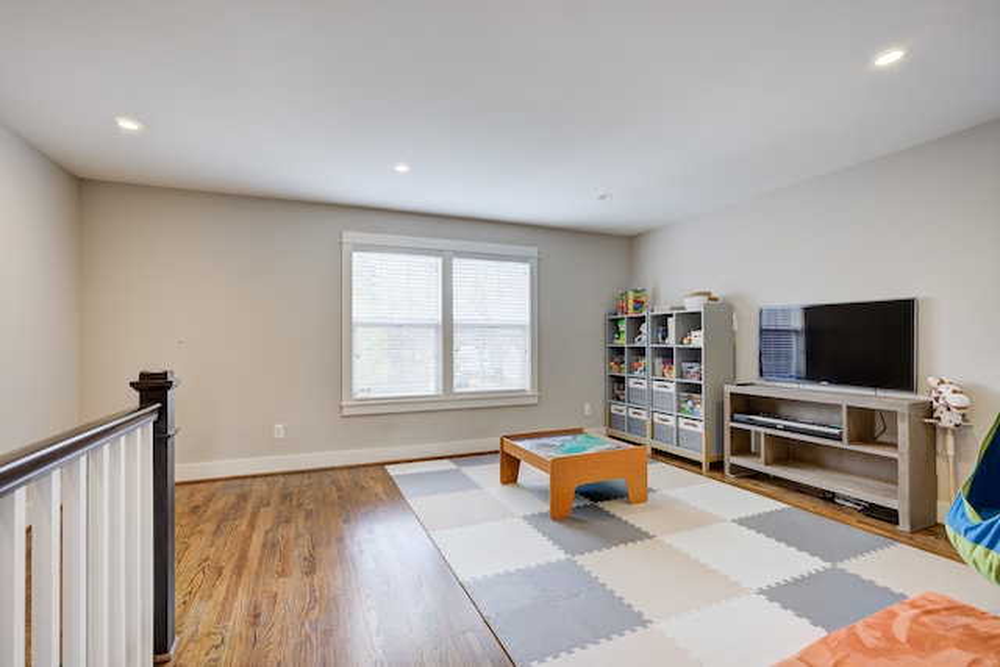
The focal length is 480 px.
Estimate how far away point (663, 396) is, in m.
4.711
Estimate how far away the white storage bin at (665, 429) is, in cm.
469.9
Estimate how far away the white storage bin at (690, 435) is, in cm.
438.9
